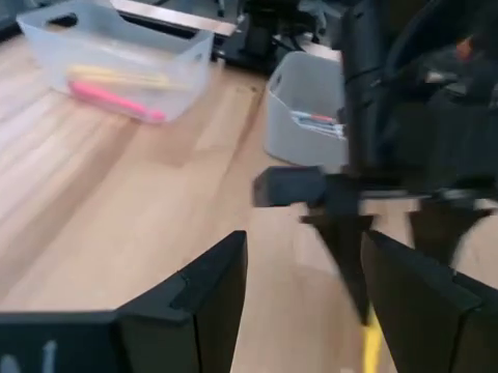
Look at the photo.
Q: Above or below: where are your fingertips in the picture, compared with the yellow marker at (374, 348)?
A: The fingertips appear above the yellow marker at (374, 348) in the picture.
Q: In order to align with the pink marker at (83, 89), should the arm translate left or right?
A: Left for the pink marker at (83, 89).
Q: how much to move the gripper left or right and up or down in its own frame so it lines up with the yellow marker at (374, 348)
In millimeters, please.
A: It's 64 mm right and 147 mm down.
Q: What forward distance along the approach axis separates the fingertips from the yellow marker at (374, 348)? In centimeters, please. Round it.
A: Roughly 10 cm.
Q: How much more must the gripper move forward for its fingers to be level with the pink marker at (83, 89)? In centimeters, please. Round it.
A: The pink marker at (83, 89): 33 cm.
